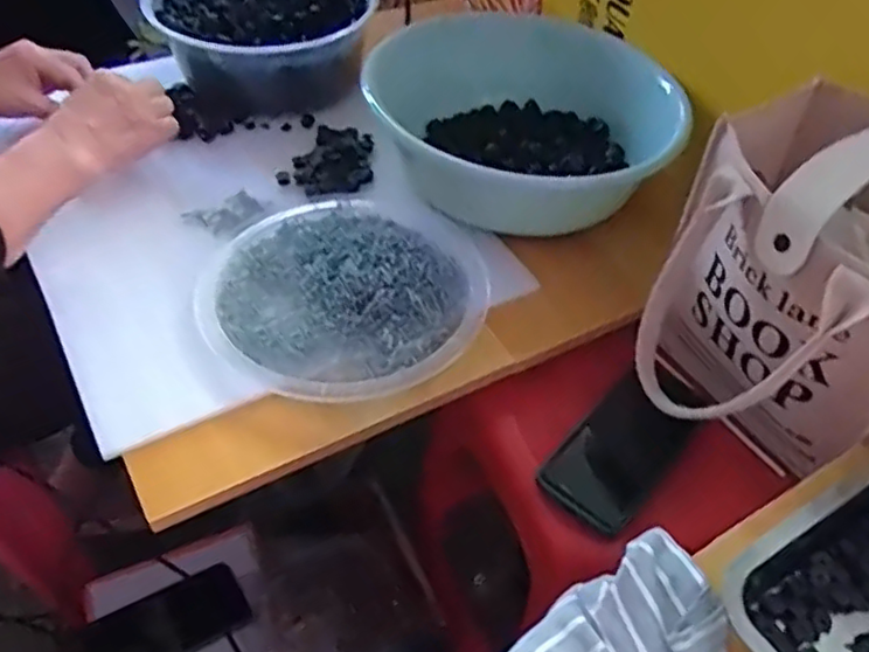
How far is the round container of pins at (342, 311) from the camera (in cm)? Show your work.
Opposite edges: (194, 299), (489, 299)
Physical size ≈ 24.8 cm
Apparent size = 489 - 194 = 295 px
Focal length ≈ 760 px
Distance = focal length * physical size / apparent size = 760 * 24.8 / 295 = 63.9 cm
